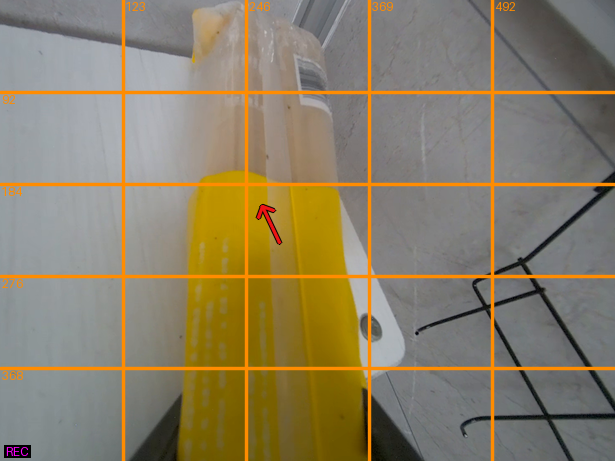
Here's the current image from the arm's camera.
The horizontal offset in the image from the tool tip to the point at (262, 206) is 4 mm left.
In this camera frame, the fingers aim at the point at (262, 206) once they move up.
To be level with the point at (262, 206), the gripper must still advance 28 mm.
